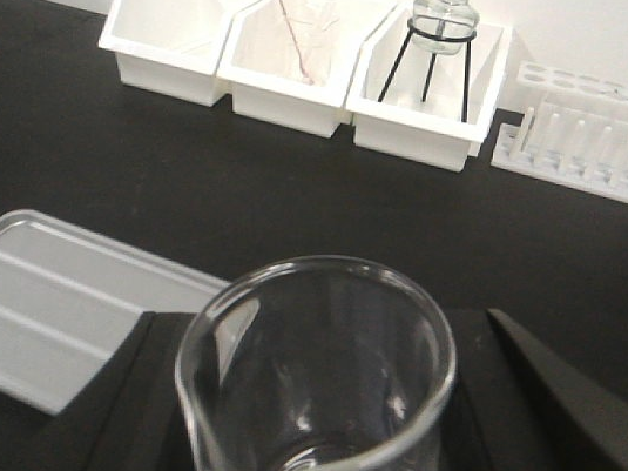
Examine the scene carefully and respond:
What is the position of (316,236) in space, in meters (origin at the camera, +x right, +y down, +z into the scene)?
(0.002, 0.001, 0.535)

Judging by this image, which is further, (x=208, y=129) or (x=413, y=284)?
(x=208, y=129)

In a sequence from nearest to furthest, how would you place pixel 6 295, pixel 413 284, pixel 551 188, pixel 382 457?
pixel 382 457, pixel 413 284, pixel 6 295, pixel 551 188

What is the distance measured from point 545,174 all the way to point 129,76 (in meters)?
0.520

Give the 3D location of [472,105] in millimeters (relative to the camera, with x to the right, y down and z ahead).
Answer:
(190, -157, 688)

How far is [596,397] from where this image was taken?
85 millimetres

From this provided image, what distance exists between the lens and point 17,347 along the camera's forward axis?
404mm

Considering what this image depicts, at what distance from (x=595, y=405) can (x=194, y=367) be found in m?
0.063

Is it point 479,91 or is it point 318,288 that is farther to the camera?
point 479,91

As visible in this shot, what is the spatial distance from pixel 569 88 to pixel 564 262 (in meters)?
0.215

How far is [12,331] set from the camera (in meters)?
0.414

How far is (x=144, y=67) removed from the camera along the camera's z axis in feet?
2.330

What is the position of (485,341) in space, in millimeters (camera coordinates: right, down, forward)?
(31, 19, 107)

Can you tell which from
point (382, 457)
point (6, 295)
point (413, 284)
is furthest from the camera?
point (6, 295)

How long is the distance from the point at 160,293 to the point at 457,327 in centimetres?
37.3

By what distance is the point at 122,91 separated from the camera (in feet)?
2.401

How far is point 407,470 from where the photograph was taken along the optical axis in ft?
0.281

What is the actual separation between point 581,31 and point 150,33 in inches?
21.82

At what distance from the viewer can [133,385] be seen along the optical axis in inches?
3.74

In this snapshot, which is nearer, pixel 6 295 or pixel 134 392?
pixel 134 392

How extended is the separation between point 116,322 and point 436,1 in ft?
1.565

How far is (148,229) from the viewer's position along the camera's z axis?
0.519 metres

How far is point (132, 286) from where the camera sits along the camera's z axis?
0.457m
